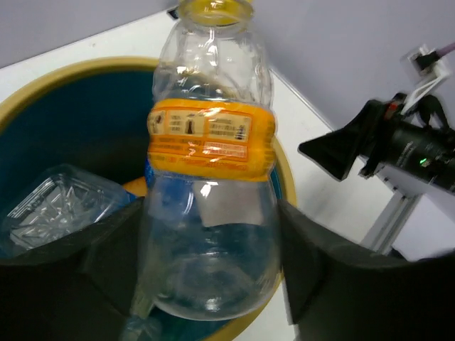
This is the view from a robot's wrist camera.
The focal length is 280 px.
If the camera's axes are x right, y down, z forward, what are the coordinates of the orange-banded bottle relative to the camera, in centimeters?
Answer: (-0.5, 3.2, 11.0)
Roughly where is the orange label relative to the camera, in centimeters? Use x right, y down, z forward for the axes and give x, y, z.
Answer: (-0.2, -1.2, 10.3)
